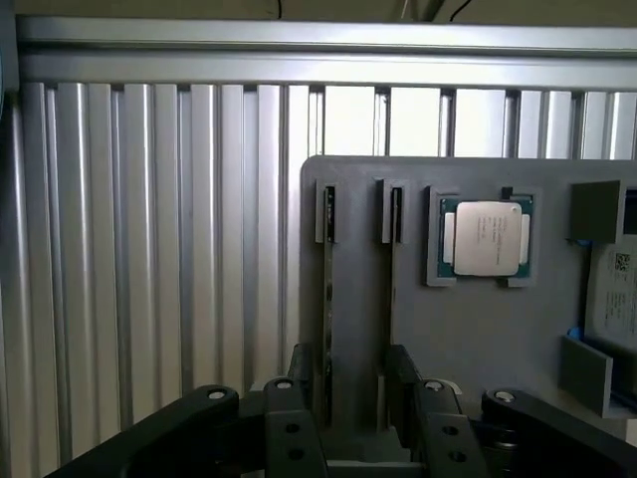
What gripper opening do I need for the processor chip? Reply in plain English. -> About 4 centimeters.
